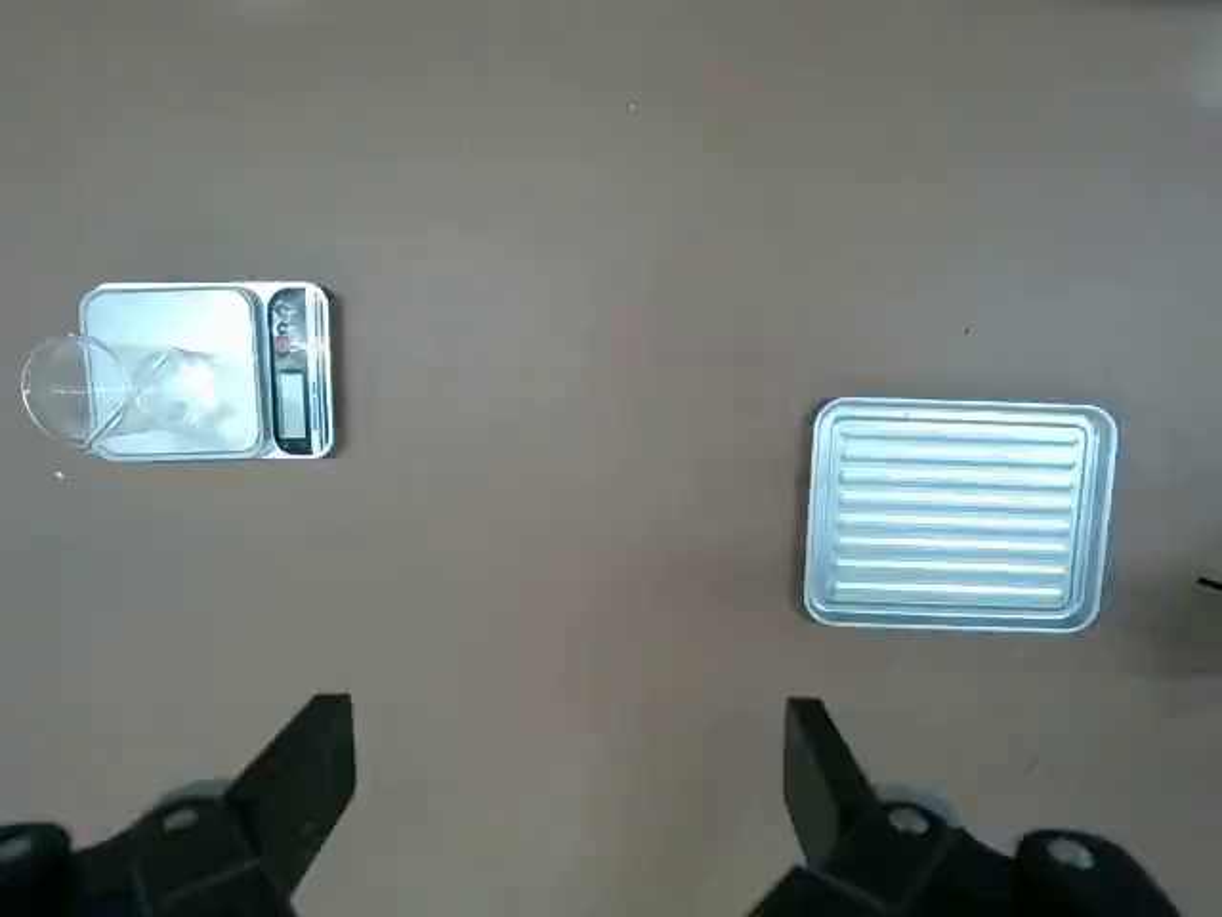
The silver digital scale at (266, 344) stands 0.022 m high.
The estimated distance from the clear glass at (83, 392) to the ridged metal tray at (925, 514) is 0.696 m.
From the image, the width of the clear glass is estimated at 0.074 m.
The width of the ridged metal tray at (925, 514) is 0.259 m.
